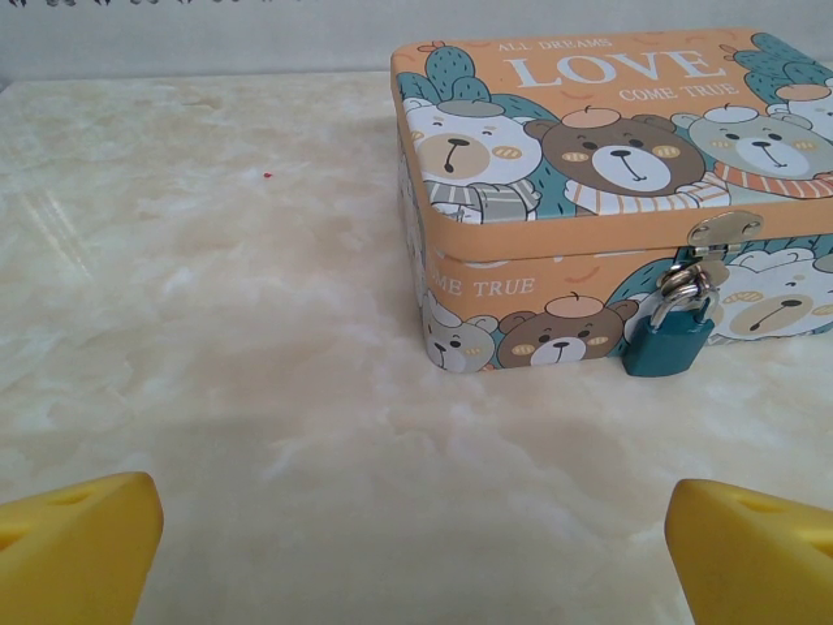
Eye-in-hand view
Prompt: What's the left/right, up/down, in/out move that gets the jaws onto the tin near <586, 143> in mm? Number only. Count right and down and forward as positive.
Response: (+56, -50, +104)

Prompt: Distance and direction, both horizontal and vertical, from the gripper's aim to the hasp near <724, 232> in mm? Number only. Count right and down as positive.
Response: (+92, -29)

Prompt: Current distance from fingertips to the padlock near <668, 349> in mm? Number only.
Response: 128

